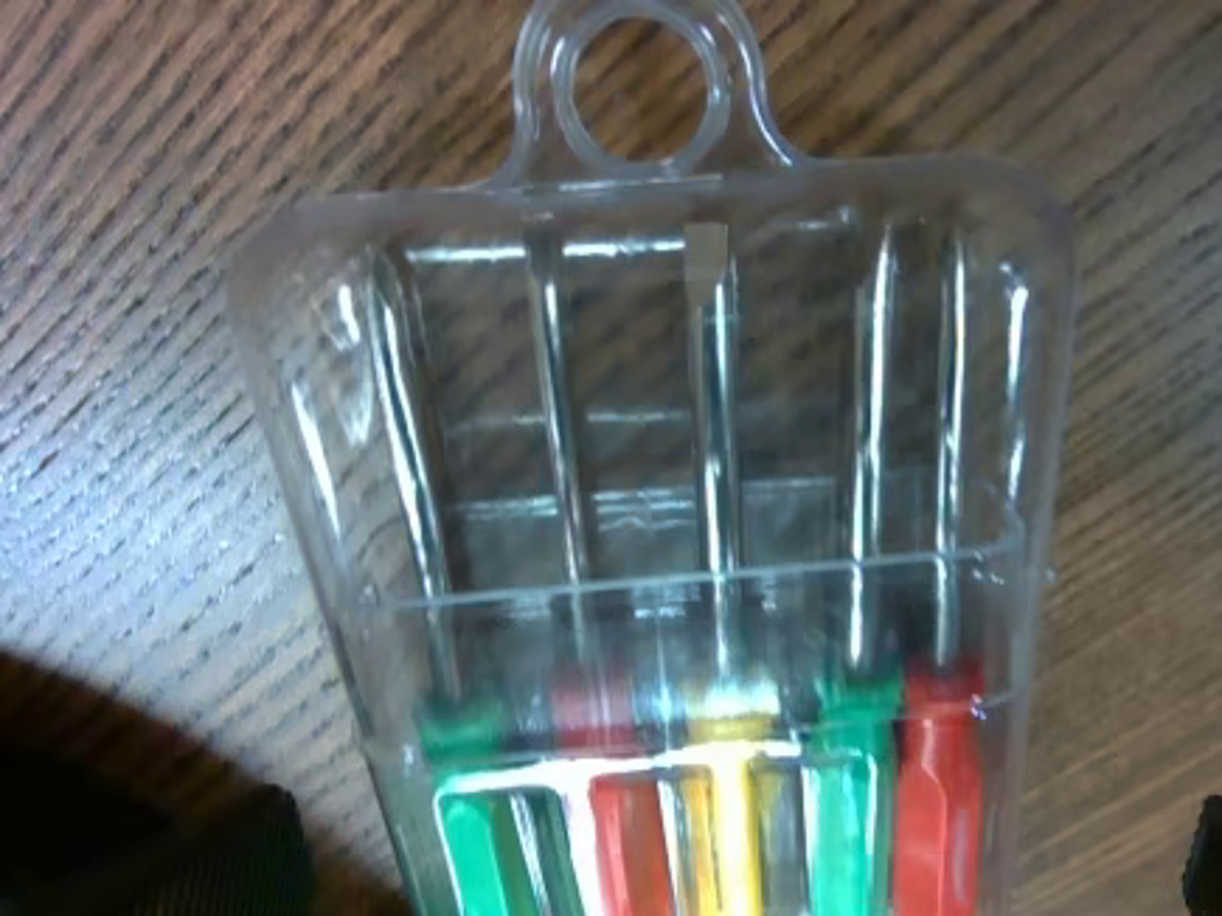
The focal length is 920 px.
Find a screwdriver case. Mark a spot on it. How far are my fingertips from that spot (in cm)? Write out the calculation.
Where the fingertips would meet: pixel (748, 837), depth ≈ 9.5 cm
Screwdriver case: pixel (655, 391), depth ≈ 9.9 cm
Forward = object depth − fingertip depth = 9.9 − 9.5 = 0.4 cm
Right of the fingertips ≈ -1.0 cm
Down from the fingertips ≈ -4.7 cm
Distance = √(forward² + right² + down²) = √(0.4² + (-1.0)² + (-4.7)²) = 4.8 cm
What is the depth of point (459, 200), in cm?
9.0
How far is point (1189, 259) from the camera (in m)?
0.096
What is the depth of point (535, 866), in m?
0.112
